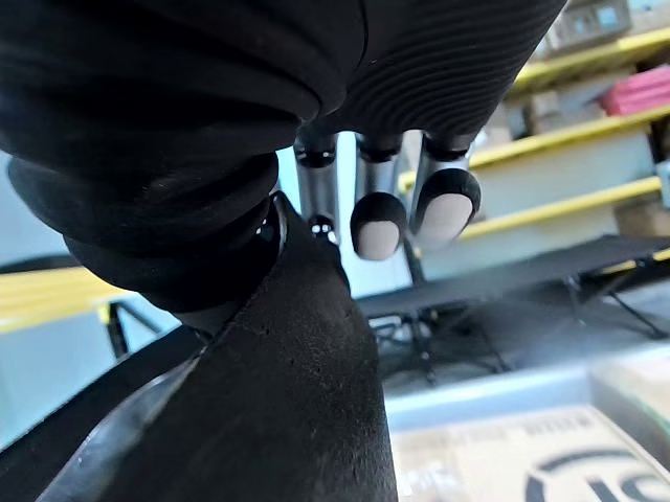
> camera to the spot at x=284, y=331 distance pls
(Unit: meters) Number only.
0.062
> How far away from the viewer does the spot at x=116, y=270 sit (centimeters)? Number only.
7.0
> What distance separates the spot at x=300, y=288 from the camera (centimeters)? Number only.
7.3
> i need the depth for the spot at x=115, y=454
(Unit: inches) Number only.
1.3
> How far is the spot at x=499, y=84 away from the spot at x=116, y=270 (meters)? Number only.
0.102
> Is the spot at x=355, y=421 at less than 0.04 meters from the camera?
no
